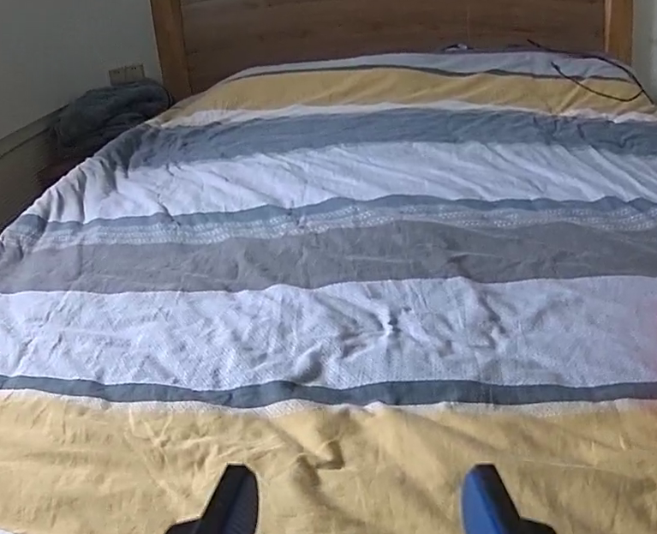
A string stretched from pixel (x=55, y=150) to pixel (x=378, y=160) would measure 151.3 centimetres.
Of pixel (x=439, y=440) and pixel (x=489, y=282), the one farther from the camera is pixel (x=489, y=282).
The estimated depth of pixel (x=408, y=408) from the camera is 44.1 centimetres.
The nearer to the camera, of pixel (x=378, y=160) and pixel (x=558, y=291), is pixel (x=558, y=291).
